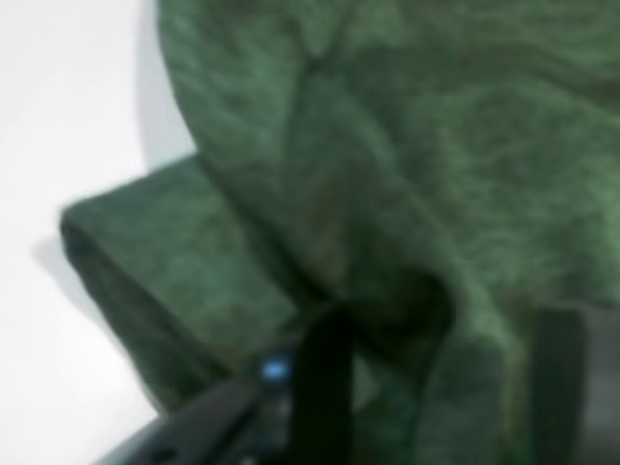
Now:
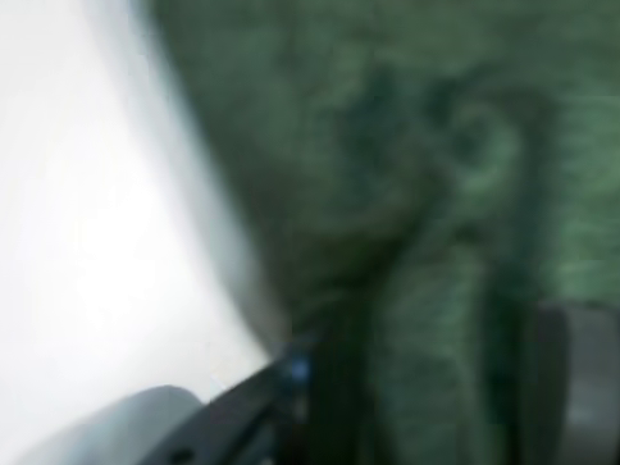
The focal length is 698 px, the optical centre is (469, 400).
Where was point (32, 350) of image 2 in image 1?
out of view
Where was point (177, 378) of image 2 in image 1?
out of view
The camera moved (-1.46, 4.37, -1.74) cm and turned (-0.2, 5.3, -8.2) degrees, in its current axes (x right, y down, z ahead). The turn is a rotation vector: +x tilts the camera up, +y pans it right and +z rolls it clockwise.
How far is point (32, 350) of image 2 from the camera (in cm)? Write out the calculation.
In image 1: out of view, so can't triangulate
Depth ≈ 12.7 cm
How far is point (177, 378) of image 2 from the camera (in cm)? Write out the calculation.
In image 1: out of view, so can't triangulate
Depth ≈ 14.4 cm
